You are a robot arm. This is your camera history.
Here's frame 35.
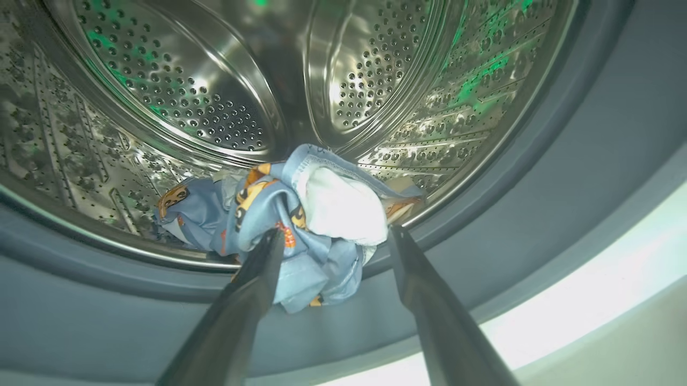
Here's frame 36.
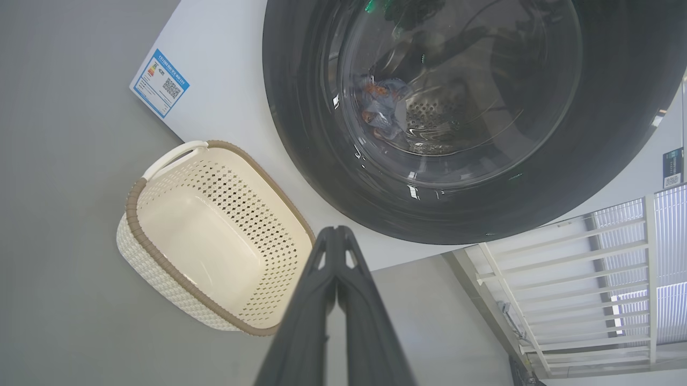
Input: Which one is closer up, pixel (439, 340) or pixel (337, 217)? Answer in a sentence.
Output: Of pixel (439, 340) and pixel (337, 217), the lower depth value goes to pixel (337, 217).
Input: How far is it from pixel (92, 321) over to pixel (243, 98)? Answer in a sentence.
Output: Between pixel (92, 321) and pixel (243, 98), the distance is 14.0 inches.
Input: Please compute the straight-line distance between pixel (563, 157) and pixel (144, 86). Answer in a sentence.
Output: Measured in 3D, the distance from pixel (563, 157) to pixel (144, 86) is 24.6 inches.
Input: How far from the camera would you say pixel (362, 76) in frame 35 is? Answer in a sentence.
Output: Looking through the camera, pixel (362, 76) in frame 35 is about 12.3 inches away.
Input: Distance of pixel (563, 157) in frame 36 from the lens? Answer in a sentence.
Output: Pixel (563, 157) in frame 36 lies at roughly 12.5 inches from the camera.
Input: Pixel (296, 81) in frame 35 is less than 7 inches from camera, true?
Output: no
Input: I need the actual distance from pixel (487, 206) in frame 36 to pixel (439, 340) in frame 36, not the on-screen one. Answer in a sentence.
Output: A string stretched from pixel (487, 206) in frame 36 to pixel (439, 340) in frame 36 would measure 34.0 inches.
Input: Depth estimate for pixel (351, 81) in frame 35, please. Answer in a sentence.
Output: The distance from the camera to pixel (351, 81) in frame 35 comes out to 12.5 inches.
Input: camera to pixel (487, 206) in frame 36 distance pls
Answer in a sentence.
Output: Relative to the camera, pixel (487, 206) in frame 36 sits at a depth of 14.7 inches.
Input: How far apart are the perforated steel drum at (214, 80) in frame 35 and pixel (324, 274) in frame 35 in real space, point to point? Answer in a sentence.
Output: The estimated distance from pixel (324, 274) in frame 35 to the perforated steel drum at (214, 80) in frame 35 is 10.6 inches.
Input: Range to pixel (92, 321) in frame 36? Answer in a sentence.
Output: The distance from the camera to pixel (92, 321) in frame 36 is 12.3 inches.
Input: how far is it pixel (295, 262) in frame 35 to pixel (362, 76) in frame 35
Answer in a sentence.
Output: The distance separating pixel (295, 262) in frame 35 and pixel (362, 76) in frame 35 is roughly 9.7 inches.
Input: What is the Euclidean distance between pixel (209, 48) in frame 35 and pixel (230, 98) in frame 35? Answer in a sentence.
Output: Measured in 3D, the distance from pixel (209, 48) in frame 35 to pixel (230, 98) in frame 35 is 2.2 inches.
